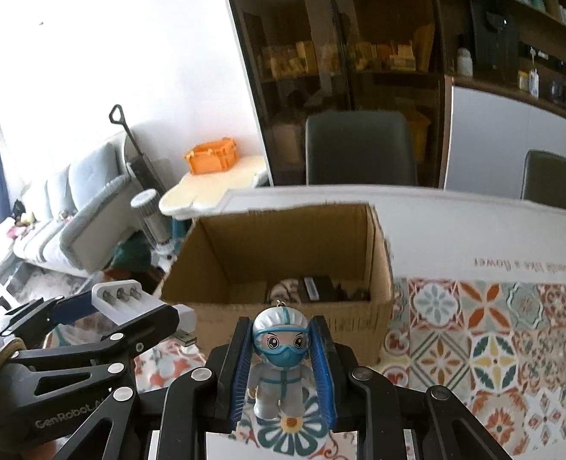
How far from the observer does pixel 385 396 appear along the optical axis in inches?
2.35

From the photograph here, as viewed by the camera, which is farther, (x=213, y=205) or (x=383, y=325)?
(x=213, y=205)

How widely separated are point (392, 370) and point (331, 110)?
1.140m

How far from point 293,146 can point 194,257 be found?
1.094 meters

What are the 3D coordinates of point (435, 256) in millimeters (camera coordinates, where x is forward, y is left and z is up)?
(420, -277, -42)

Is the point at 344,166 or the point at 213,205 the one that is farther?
the point at 213,205

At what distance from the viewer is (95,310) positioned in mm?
160

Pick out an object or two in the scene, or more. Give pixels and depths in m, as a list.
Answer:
- glossy little figurine (280, 365): 0.101 m

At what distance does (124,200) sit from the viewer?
5.735ft

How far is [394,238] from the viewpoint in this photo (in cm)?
47.7

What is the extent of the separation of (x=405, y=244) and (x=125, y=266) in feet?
1.885

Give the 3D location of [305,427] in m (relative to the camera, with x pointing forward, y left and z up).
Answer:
(0.246, -0.028, -0.231)

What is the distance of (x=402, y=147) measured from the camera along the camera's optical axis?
0.832 m

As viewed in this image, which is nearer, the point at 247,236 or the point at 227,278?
the point at 247,236

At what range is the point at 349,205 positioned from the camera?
31.8 centimetres

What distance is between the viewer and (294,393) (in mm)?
102

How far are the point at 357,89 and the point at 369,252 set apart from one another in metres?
0.995

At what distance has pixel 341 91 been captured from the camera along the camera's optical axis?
106.2 centimetres
